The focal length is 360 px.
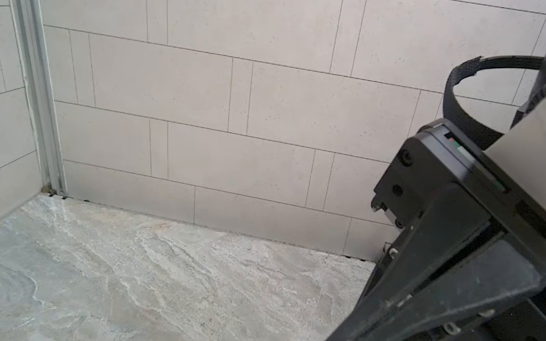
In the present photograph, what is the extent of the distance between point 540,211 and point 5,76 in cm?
80.1

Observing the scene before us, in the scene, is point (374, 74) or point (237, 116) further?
point (237, 116)

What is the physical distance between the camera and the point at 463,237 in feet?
0.438

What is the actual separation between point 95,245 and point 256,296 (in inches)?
11.71

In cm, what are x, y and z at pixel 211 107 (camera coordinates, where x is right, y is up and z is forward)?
(-11.9, 11.1, 69.6)

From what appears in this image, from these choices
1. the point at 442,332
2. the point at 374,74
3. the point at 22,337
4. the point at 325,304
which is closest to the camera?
the point at 442,332

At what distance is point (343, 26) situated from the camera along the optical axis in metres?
0.613

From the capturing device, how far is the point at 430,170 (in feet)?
0.513

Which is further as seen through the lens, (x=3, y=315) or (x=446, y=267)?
(x=3, y=315)

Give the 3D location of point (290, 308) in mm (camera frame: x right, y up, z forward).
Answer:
(28, -205, 558)

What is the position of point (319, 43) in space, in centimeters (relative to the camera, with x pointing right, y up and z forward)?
(8.1, 20.4, 62.7)

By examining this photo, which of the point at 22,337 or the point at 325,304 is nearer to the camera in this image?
the point at 22,337

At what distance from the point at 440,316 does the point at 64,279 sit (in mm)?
582

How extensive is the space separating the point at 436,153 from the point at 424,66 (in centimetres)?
52.2

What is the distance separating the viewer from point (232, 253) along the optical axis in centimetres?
65.5

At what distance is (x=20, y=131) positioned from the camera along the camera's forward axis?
70.2 centimetres

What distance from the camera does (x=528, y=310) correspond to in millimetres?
143

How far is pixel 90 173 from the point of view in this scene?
79.0 cm

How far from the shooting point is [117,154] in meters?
0.763

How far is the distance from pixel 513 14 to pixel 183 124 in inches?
23.44

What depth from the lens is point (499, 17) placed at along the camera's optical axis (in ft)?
1.879

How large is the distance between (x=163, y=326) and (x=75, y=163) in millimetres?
451

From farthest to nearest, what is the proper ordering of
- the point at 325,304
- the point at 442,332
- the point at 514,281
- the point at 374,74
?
the point at 374,74, the point at 325,304, the point at 442,332, the point at 514,281
